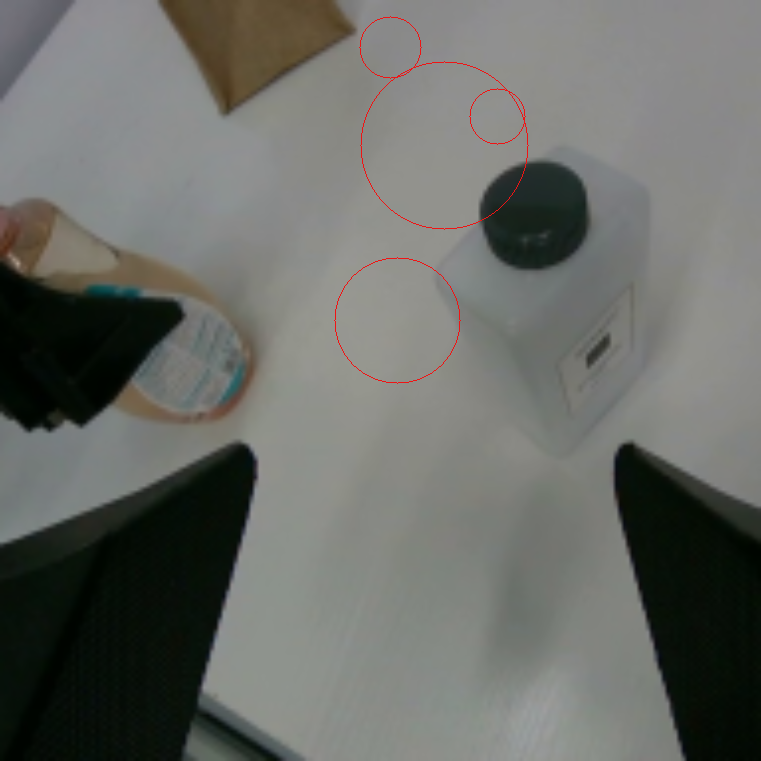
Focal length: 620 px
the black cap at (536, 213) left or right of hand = right
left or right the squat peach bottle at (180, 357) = left
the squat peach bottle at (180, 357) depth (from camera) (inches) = 14.2
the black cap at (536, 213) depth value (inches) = 7.8
